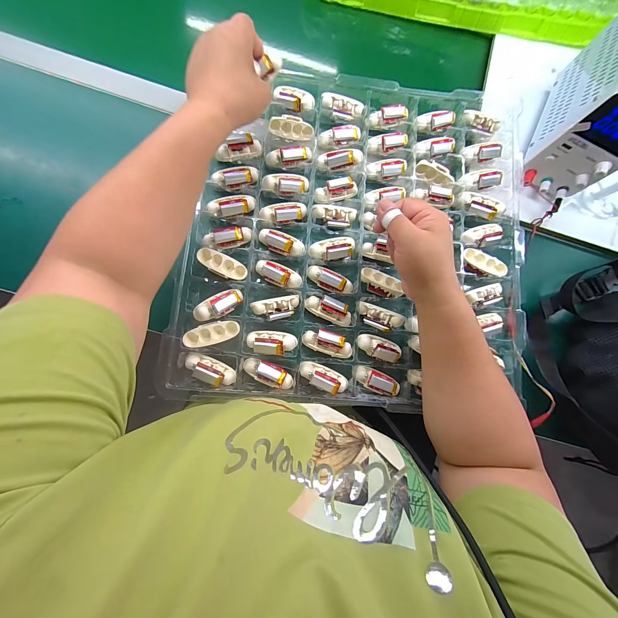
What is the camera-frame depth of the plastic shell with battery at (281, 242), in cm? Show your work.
Opposite edges: (258, 235), (305, 251)
Actual size across the view ~ 6.4 cm
Size in the image = sqrt((305 - 258)**2 + (251 - 235)**2) = 50 px
Focal length ~ 280 px
Distance from the camera = focal length * actual size / size in the image = 280 * 6.4 / 50 = 35.8 cm
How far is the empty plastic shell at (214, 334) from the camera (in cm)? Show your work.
Opposite edges: (181, 341), (240, 327)
Actual size across the view ~ 7.4 cm
Size in the image = sqrt((240 - 181)**2 + (341 - 327)**2) = 61 px
Distance from the camera = focal length * actual size / size in the image = 280 * 7.4 / 61 = 34.0 cm
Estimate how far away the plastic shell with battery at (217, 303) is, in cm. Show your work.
Opposite edges: (193, 316), (242, 295)
Actual size across the view ~ 6.5 cm
Size in the image = sqrt((242 - 193)**2 + (316 - 295)**2) = 53 px
Distance from the camera = focal length * actual size / size in the image = 280 * 6.5 / 53 = 34.3 cm
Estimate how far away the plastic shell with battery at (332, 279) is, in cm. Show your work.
Opposite edges: (307, 270), (351, 291)
Actual size across the view ~ 6.6 cm
Size in the image = sqrt((351 - 307)**2 + (291 - 270)**2) = 49 px
Distance from the camera = focal length * actual size / size in the image = 280 * 6.6 / 49 = 37.7 cm
